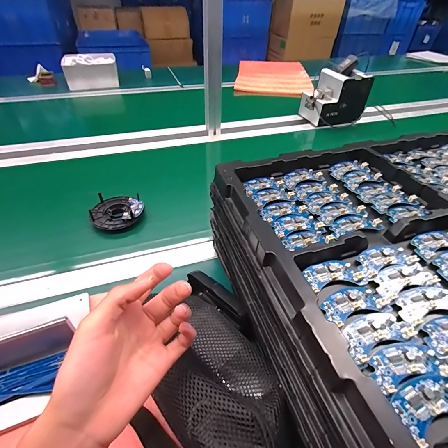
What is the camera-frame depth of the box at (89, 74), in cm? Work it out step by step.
Edges: (63, 72), (117, 69)
Actual span across the line of sight ≈ 22.9 cm
Span in pixels = √((117 − 63)² + (72 − 69)²) = 54 px
Focal length ≈ 270 px
Depth = focal length × actual span / span in pixels = 270 × 22.9 / 54 = 114.5 cm
